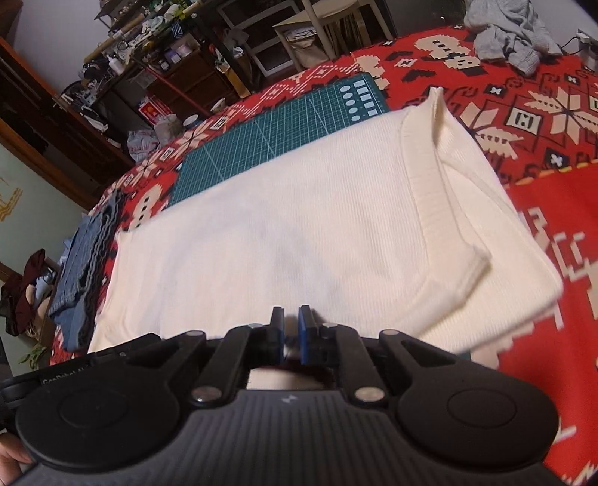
Say the depth of the point at x=133, y=153. Answer in cm. Reply in plain English.
=> About 190.4 cm from the camera.
Kindly provide the distance between the point at x=271, y=176 and the point at x=515, y=178. Answer in cm. Reply in plain English.
=> Straight line: 20.5 cm.
Guess how far the point at x=461, y=100 is from the lens. Answer in cm. Reply in plain English.
=> It's 20.2 cm away.
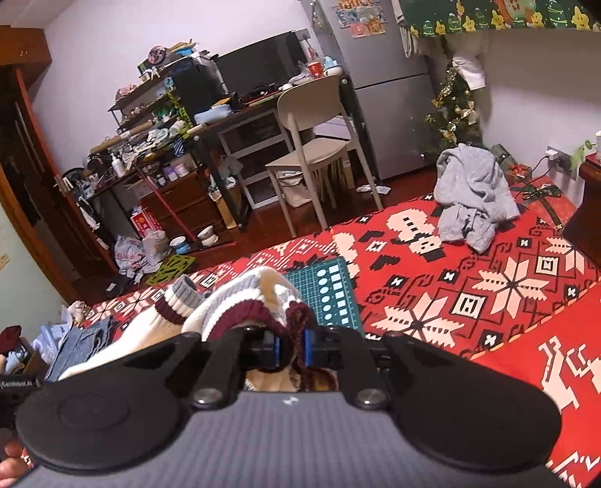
Say the depth of the point at x=470, y=354. Answer in cm. Reply in plain English.
=> About 20.8 cm from the camera.
Kindly provide the distance between the point at x=58, y=246 and the point at x=358, y=386. Answer in cm. Reply in plain English.
=> Straight line: 335.0 cm.
Guess how far the point at x=360, y=14 is from the lens. Answer in cm. Reply in plain English.
=> It's 109.7 cm away.
